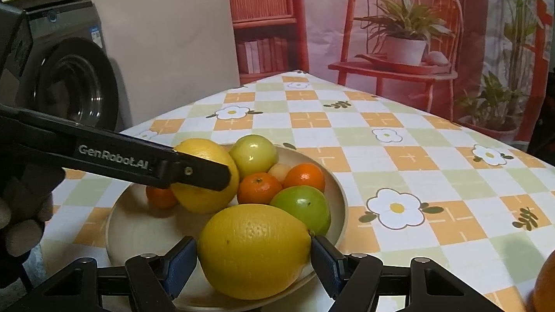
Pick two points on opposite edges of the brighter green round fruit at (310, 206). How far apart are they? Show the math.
True size ≈ 4.1 cm
Edge pixels: (283, 189), (331, 220)
Apparent size = √((331 − 283)² + (220 − 189)²) = 57 px
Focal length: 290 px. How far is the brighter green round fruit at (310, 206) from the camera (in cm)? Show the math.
Depth = focal length × true size / apparent size = 290 × 4.1 / 57 = 20.9 cm
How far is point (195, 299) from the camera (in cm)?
17.1
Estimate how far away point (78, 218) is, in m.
0.27
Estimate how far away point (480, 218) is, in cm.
21.3
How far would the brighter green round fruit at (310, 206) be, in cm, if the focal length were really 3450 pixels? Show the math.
Depth = focal length × true size / apparent size = 3450 × 4.1 / 57 = 248.2 cm
